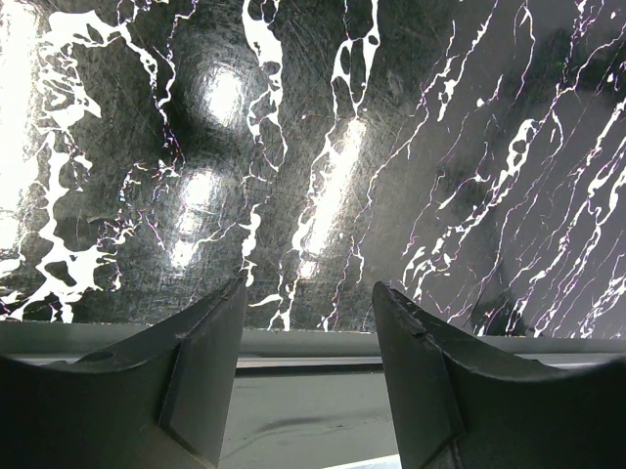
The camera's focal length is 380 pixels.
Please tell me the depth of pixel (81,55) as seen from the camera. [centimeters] Approx. 16.3 cm.
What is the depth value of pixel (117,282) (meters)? Approx. 0.214 m.
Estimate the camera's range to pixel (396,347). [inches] Approx. 4.5 in.
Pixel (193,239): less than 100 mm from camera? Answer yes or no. No.
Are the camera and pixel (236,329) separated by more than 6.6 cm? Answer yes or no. Yes.
